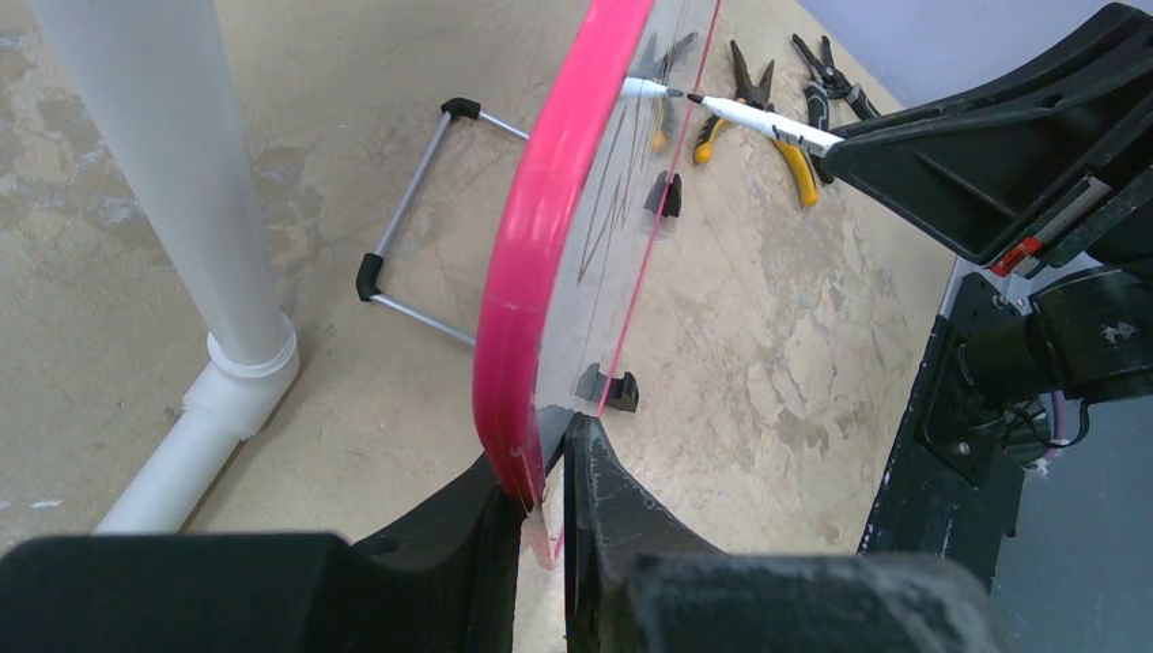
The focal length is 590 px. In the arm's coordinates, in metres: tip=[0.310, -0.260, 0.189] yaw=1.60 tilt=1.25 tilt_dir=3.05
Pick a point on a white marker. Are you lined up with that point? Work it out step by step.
White marker: pixel (774, 125)
Where the gripper would land if lowered vertically: (447, 499)
Gap right in the image ≈ 0.104 m
Gap up in the image ≈ 0.147 m
Image right, in the arm's axes = (cos(yaw), sin(yaw)) = (cos(1.60), sin(1.60)) = (-0.029, 1.000)
Image up, in the arm's axes = (-sin(yaw), cos(yaw)) = (-1.000, -0.029)
Move = gap right · image right + gap up · image up = 0.104 · (-0.029, 1.000) + 0.147 · (-1.000, -0.029) = (-0.150, 0.100) m
New position = tip + move = (0.310, -0.260) + (-0.150, 0.100) = (0.160, -0.160) m
Distance to move = √((-0.150)² + 0.100²) = 0.180 m
Lined up (within 0.02 m)? 0.180 ≥ 0.02, so no
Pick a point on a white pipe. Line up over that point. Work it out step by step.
White pipe: pixel (138, 46)
Where the gripper would land if lowered vertically: (447, 499)
Gap right in the image ≈ -0.089 m
Gap up in the image ≈ 0.047 m
Image right, in the arm's axes = (cos(yaw), sin(yaw)) = (cos(1.60), sin(1.60)) = (-0.029, 1.000)
Image up, in the arm's axes = (-sin(yaw), cos(yaw)) = (-1.000, -0.029)
Move = gap right · image right + gap up · image up = -0.089 · (-0.029, 1.000) + 0.047 · (-1.000, -0.029) = (-0.044, -0.090) m
New position = tip + move = (0.310, -0.260) + (-0.044, -0.090) = (0.266, -0.350) m
Distance to move = √((-0.044)² + (-0.090)²) = 0.100 m
Lined up to begin with (within 0.02 m)? 0.100 ≥ 0.02, so no
